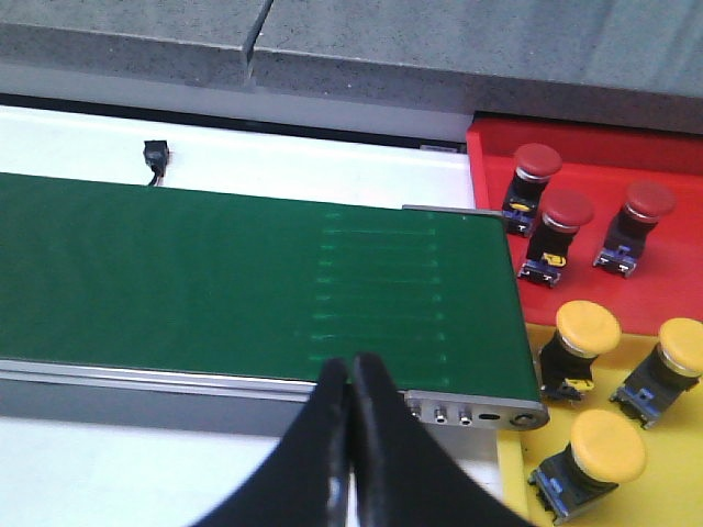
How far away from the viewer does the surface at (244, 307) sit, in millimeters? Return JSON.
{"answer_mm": 330}
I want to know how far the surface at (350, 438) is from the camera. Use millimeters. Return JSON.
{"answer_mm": 88}
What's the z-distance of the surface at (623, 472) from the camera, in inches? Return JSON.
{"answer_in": 10.5}
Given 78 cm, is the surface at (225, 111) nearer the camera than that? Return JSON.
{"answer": true}
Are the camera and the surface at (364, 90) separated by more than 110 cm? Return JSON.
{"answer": false}
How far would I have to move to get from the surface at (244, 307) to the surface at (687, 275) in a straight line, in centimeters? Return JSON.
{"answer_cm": 37.2}
